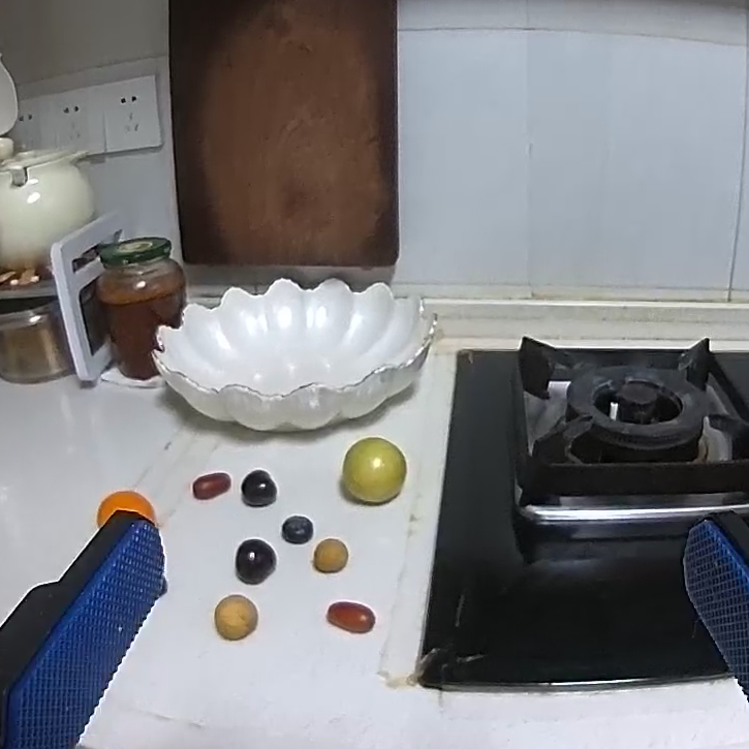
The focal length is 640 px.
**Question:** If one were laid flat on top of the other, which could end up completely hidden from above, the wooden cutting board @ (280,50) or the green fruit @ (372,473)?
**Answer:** The green fruit

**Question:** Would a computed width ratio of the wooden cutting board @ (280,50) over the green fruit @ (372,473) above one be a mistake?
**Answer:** No

